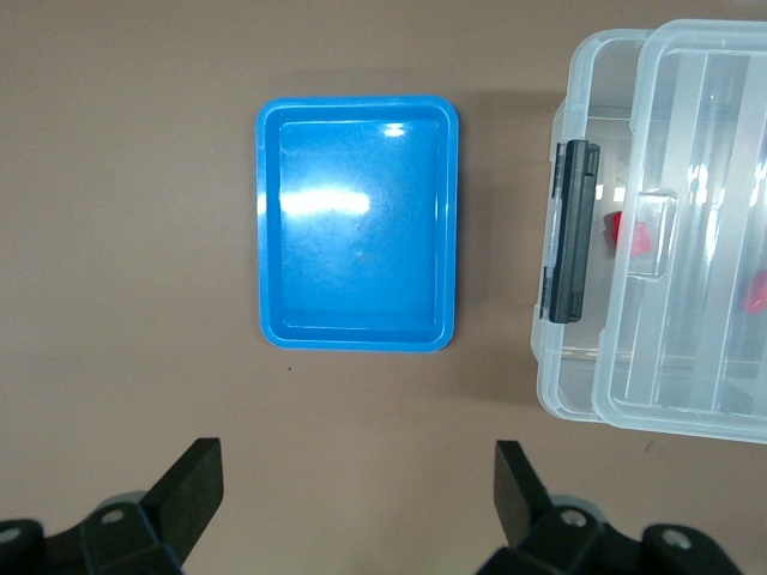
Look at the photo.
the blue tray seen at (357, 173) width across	26 centimeters.
